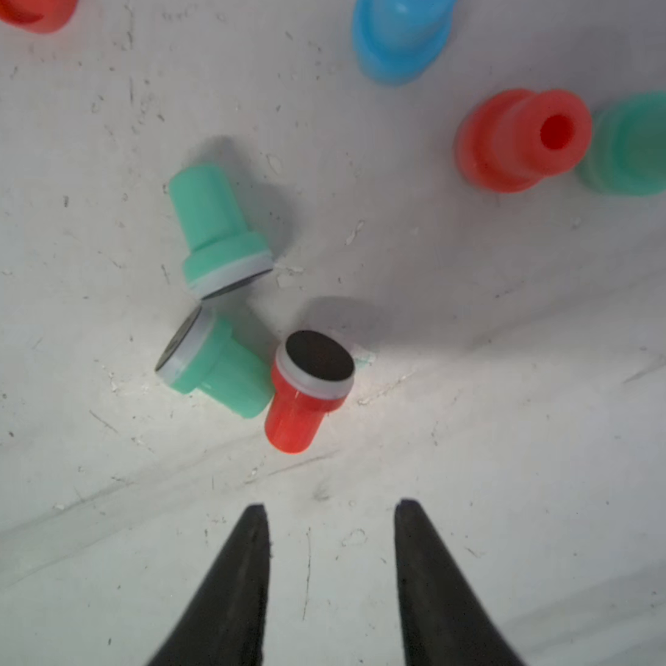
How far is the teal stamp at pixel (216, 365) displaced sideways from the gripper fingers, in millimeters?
35mm to the left.
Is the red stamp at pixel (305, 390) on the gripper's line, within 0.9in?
Yes.
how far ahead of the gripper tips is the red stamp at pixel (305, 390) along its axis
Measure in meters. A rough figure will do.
~0.04m.
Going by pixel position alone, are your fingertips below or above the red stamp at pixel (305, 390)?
Below.
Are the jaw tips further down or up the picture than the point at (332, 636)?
Up.
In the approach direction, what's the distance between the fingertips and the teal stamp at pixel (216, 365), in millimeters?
~40mm.
